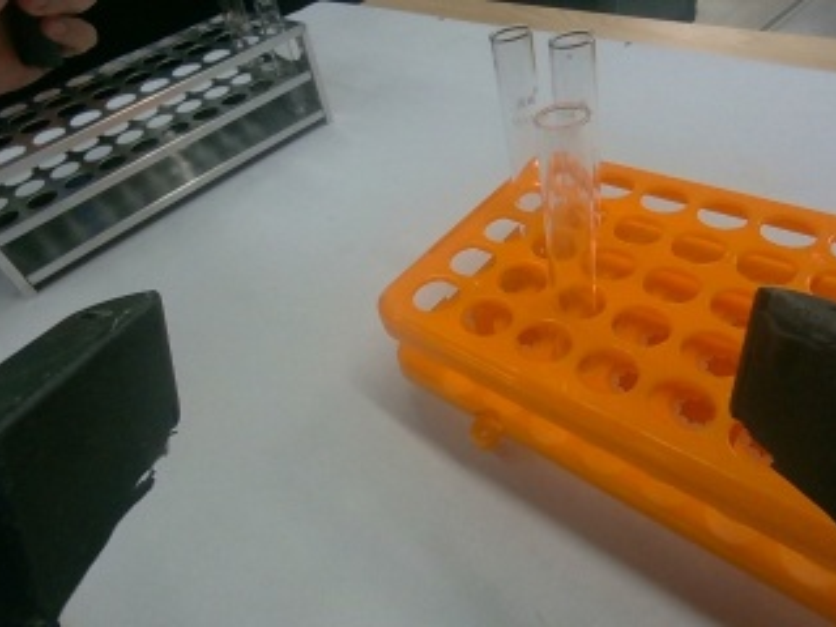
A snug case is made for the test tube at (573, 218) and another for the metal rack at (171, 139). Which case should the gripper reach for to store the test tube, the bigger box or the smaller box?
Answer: the smaller box
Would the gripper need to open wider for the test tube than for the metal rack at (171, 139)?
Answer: no
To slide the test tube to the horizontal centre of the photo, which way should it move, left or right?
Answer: left
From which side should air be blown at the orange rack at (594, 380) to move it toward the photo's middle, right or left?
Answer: right
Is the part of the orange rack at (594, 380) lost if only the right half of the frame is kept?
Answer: no
